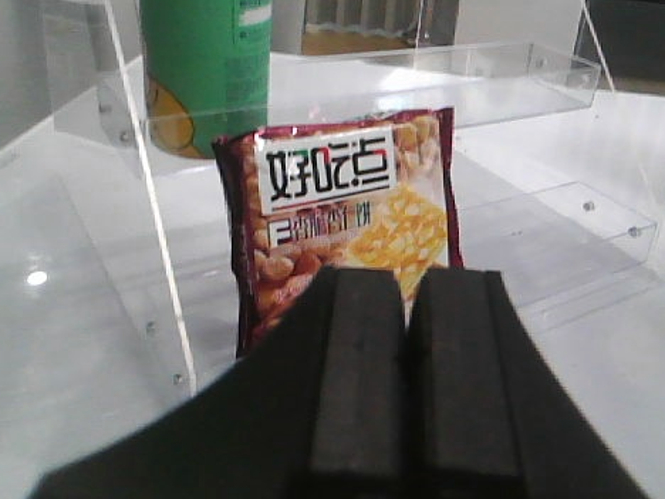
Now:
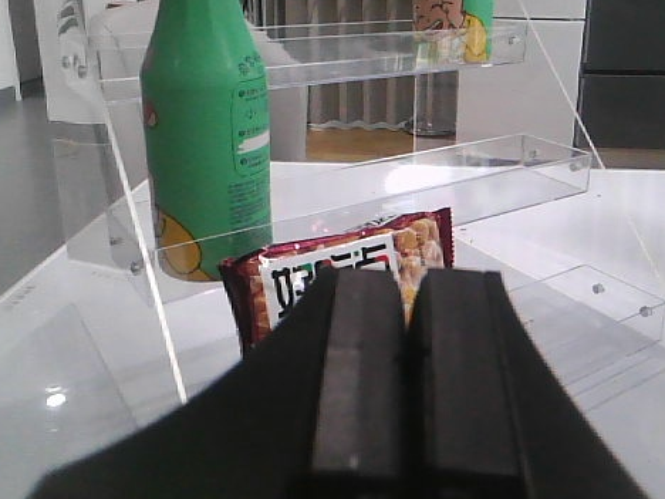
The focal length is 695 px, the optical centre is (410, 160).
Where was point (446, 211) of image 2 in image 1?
[449, 110]
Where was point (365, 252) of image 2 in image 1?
[363, 144]
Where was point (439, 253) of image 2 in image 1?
[438, 153]
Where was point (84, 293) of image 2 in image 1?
[70, 164]
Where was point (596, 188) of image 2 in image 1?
[598, 106]
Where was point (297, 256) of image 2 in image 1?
[294, 141]
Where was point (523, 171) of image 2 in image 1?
[527, 79]
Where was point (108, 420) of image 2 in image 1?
[91, 289]
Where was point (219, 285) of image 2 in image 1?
[211, 163]
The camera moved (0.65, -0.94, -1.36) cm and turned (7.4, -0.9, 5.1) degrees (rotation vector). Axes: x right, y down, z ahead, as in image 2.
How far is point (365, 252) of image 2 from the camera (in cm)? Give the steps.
Match in image 1: (363, 144)
Lens distortion: small
With the camera's turn undone = (363, 144) rotated by (-7.4, 0.9, -5.1) degrees = (376, 238)
Disparity in y = 238 - 252 = -14 px
Pixels from centre = 238 - 160 = 78 px
Depth = (focal length * move down - pixels from centre * move ahead) / disparity = (695 * (-0.94) - 78 * (-1.36)) / (-14) = (-653.3 - (-106.08)) / (-14) = -547.22 / (-14) = 39.1 cm
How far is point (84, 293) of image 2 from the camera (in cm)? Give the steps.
Match in image 1: (70, 164)
Lens distortion: small
With the camera's turn undone = (70, 164) rotated by (-7.4, 0.9, -5.1) degrees = (85, 284)
Disparity in y = 284 - 293 = -9 px, too small to triangulate
Depth by eye ≈ 58.7 cm
